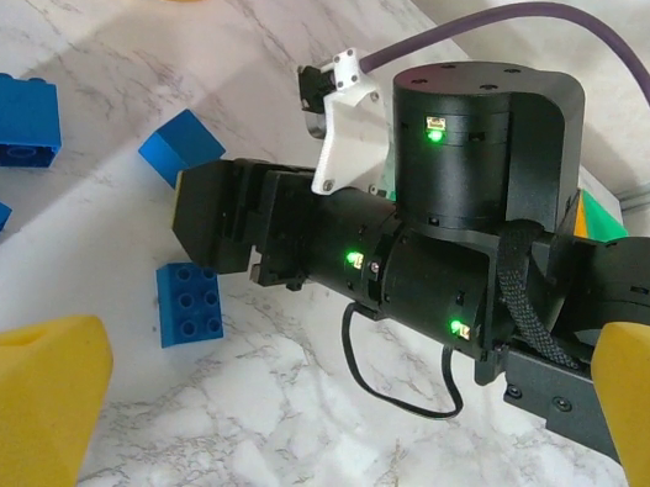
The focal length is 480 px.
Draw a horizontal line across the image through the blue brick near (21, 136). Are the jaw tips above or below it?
below
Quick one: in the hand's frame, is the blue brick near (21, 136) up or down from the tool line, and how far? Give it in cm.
2.5 cm down
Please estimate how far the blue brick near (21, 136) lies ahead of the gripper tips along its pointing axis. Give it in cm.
15.7 cm
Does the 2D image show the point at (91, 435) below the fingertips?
yes
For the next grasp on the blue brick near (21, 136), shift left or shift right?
left
